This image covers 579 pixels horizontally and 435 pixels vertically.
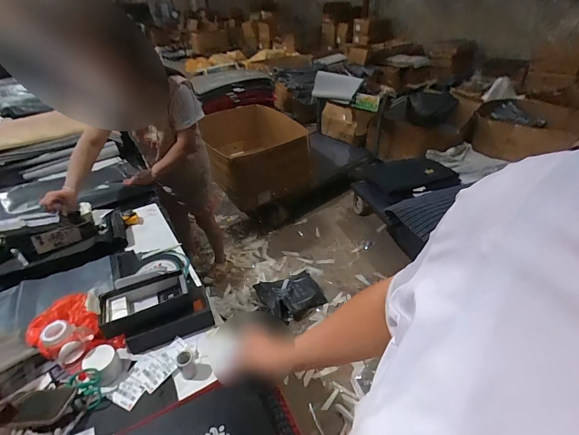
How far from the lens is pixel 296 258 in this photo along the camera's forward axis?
2.107 m

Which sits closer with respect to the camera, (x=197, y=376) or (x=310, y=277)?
(x=197, y=376)

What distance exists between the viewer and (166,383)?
71.3cm

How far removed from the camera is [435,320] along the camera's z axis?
22.5 cm

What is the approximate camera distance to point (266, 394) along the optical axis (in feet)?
2.177

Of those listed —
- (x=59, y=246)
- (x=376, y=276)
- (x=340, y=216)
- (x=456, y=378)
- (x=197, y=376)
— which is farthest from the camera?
(x=340, y=216)

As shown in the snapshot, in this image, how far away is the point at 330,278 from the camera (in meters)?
1.951

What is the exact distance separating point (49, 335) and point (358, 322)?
2.224ft

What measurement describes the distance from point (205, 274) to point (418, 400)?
186.5 centimetres

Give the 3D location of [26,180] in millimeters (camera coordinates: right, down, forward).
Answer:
(-1258, -178, 1485)

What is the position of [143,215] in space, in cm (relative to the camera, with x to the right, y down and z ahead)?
(-58.6, -0.9, 125.2)

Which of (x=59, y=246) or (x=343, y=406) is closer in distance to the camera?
(x=59, y=246)

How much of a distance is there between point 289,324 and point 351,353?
1.218m

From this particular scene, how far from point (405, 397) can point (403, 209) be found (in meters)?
1.613

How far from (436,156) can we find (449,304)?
276.2cm

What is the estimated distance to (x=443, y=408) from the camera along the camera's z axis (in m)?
0.195

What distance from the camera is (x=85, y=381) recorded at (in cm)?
70.5

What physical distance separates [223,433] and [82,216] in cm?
86.3

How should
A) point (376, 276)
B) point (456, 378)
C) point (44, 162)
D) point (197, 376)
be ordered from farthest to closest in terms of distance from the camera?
1. point (376, 276)
2. point (44, 162)
3. point (197, 376)
4. point (456, 378)

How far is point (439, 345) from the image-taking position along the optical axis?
0.213m

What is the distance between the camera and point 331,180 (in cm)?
253.7

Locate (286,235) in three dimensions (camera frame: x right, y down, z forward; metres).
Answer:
(-0.022, 0.130, 2.281)

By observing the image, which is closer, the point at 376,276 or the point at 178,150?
the point at 178,150
